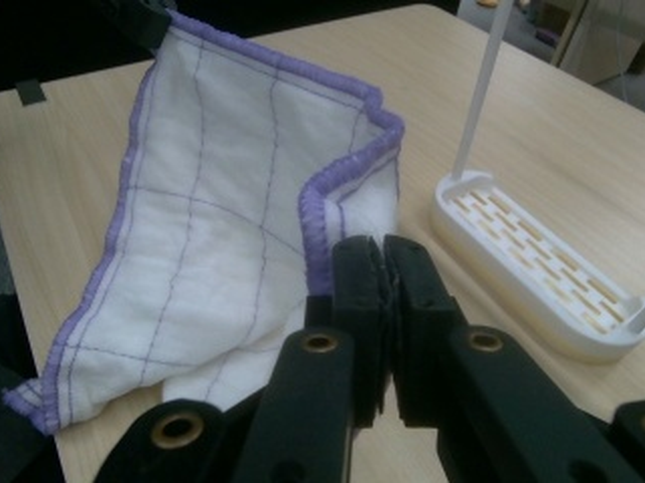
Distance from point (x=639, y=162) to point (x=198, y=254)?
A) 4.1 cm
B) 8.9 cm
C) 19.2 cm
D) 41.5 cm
D
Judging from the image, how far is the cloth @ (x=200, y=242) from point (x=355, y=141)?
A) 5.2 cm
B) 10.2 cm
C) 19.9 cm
B
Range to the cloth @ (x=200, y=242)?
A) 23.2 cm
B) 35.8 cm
A
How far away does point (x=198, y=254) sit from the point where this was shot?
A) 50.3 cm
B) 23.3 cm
B
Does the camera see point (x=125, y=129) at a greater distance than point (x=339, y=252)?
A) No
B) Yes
B
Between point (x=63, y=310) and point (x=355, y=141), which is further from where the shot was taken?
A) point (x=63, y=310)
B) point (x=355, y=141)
A
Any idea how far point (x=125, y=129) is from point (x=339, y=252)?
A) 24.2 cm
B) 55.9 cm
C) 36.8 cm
C
